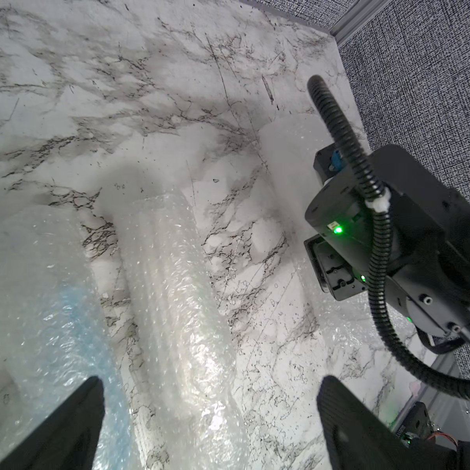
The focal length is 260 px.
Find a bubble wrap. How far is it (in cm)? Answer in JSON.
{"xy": [184, 331], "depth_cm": 20.2}
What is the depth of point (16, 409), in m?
0.16
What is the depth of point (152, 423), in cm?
24.0
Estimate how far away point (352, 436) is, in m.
0.07
